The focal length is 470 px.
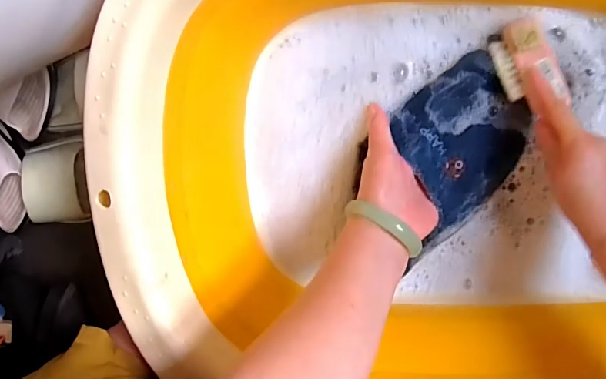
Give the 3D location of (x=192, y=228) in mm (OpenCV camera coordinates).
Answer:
(-101, 33, 424)

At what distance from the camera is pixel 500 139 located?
0.43m

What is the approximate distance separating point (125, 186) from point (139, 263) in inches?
2.41

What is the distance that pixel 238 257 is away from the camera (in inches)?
18.30

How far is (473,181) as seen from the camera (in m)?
0.43

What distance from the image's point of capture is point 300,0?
40.0 centimetres

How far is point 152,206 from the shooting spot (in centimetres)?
37.4

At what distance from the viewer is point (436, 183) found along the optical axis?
1.417 ft

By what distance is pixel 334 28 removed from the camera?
0.44 metres

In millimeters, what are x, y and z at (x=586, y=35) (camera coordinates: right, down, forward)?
(269, -162, 388)

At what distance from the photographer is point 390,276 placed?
370mm

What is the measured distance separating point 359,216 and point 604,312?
0.954ft

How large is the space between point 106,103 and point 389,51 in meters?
0.26

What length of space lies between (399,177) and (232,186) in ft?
0.54

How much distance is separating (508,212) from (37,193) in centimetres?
55.6

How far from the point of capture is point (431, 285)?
0.48 metres

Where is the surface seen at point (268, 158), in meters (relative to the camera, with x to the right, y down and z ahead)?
(-0.035, -0.031, 0.478)

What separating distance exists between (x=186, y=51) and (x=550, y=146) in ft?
1.05
